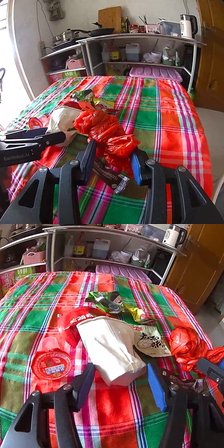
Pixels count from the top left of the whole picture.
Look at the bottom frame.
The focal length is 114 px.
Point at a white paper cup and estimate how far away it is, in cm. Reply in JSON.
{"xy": [111, 349], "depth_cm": 11.6}
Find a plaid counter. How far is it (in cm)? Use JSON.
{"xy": [30, 304], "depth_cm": 17.6}
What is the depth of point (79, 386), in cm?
7.4
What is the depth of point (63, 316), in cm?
15.7
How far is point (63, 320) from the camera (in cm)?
15.1
